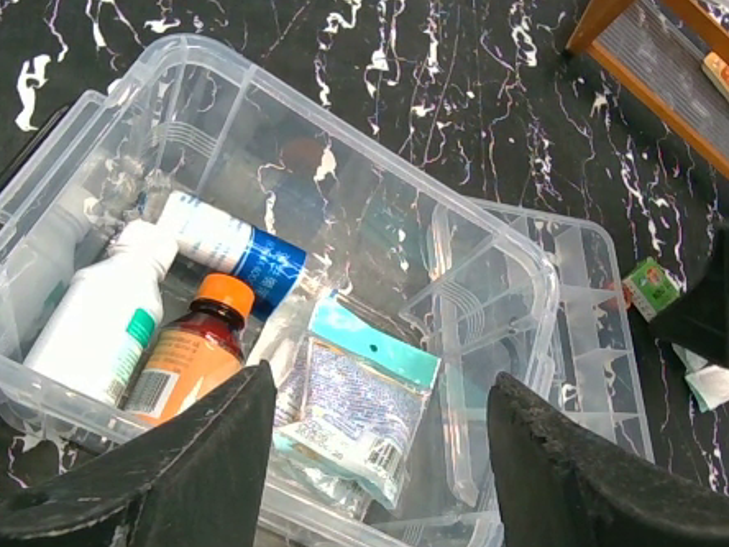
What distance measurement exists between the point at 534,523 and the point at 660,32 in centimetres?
70.2

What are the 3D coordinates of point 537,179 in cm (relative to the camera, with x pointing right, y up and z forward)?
(13.8, 7.4, 51.2)

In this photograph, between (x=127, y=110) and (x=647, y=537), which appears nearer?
(x=647, y=537)

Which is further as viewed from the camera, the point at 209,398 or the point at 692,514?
the point at 209,398

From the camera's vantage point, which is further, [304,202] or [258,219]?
[258,219]

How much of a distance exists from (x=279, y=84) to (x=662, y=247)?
39.6cm

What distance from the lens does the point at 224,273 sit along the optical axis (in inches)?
13.92

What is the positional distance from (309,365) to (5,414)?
14.3 centimetres

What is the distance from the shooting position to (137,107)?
268 mm

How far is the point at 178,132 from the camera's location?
322 millimetres

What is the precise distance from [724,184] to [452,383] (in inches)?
17.03

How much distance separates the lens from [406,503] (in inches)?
12.73

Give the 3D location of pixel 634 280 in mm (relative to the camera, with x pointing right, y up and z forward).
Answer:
(212, -5, 496)

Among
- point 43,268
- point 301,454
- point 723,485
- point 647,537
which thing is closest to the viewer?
point 647,537

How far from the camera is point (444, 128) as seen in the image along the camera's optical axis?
490 millimetres

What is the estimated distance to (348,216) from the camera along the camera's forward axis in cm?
34.8

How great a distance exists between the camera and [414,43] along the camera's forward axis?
1.678ft

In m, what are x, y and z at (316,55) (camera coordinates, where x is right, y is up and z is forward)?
(-0.034, 0.155, 0.465)

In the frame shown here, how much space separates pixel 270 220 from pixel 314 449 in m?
0.143

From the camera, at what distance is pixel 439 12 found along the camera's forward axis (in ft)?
1.761

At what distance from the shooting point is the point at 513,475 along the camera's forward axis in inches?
4.55

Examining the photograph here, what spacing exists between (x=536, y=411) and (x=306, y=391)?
8.75 inches

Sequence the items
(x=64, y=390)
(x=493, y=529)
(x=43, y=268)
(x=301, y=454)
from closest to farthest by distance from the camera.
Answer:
(x=64, y=390) < (x=493, y=529) < (x=43, y=268) < (x=301, y=454)
